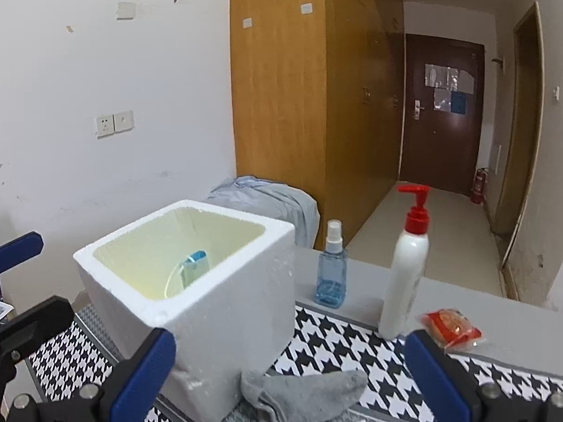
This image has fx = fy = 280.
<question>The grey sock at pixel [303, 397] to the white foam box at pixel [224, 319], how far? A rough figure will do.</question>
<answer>5 inches</answer>
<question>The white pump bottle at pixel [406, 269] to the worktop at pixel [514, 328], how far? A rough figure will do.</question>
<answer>10 inches</answer>
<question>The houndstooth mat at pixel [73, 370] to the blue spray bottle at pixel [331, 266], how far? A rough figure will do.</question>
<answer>16 inches</answer>
